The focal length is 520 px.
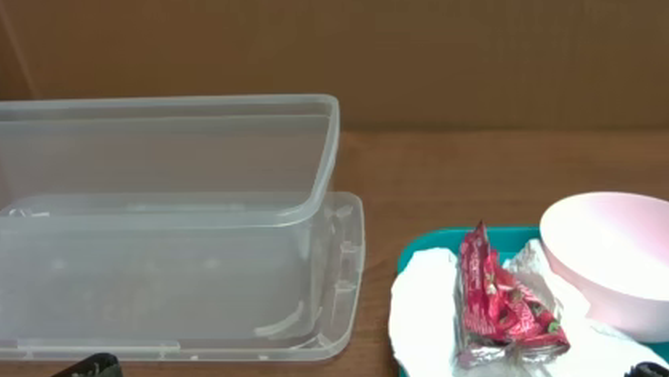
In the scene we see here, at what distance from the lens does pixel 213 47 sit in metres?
0.604

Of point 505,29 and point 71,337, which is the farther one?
point 505,29

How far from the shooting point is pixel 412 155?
1.826 ft

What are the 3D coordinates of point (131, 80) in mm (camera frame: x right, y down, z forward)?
(-240, -128, 642)

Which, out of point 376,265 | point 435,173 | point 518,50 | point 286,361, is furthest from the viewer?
point 518,50

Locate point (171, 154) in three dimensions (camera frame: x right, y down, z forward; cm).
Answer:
(-13.9, -2.9, 45.9)

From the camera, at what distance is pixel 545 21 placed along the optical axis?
0.535m

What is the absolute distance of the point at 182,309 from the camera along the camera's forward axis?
0.320 meters

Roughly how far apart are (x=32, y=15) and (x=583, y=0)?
606mm

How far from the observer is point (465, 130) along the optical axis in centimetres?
60.3

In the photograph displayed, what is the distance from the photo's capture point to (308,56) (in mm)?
592

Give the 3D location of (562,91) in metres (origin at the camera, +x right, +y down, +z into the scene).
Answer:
(0.259, -0.110, 0.570)

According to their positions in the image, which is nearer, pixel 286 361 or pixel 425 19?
pixel 286 361

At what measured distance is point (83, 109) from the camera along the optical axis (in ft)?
1.444

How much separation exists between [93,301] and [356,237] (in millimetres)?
194

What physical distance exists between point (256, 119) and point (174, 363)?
19.2 centimetres

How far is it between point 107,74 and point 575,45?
0.539 m

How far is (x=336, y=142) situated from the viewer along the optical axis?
1.113 feet

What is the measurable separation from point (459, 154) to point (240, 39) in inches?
10.83

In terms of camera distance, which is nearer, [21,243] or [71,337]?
[21,243]

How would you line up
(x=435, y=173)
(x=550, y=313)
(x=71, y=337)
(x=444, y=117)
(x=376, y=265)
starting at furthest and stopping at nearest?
(x=444, y=117), (x=435, y=173), (x=376, y=265), (x=71, y=337), (x=550, y=313)

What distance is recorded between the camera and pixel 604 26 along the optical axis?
1.737 feet

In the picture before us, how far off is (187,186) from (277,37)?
8.18 inches
